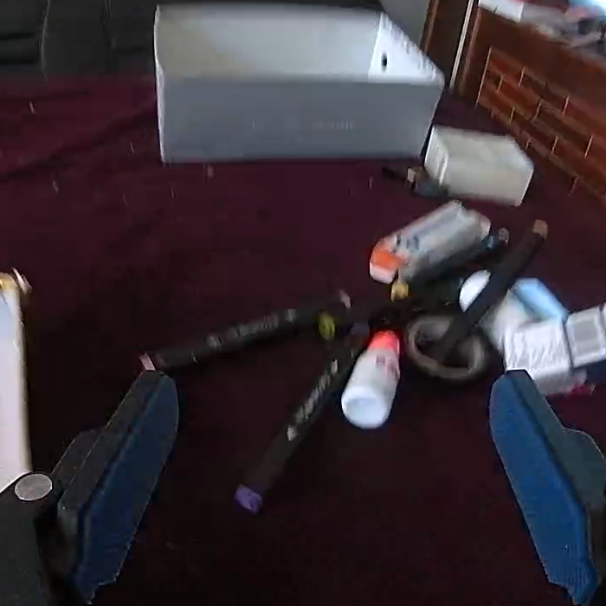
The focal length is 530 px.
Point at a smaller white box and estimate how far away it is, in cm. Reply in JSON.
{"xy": [487, 165], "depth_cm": 50.8}
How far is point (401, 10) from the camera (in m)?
1.851
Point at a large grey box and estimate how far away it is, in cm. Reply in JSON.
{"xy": [293, 109], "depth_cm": 48.0}
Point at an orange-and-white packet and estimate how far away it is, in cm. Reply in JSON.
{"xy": [427, 243], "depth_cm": 41.7}
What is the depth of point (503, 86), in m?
1.355
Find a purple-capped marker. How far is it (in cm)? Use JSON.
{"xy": [301, 421], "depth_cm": 27.2}
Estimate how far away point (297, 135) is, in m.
0.505
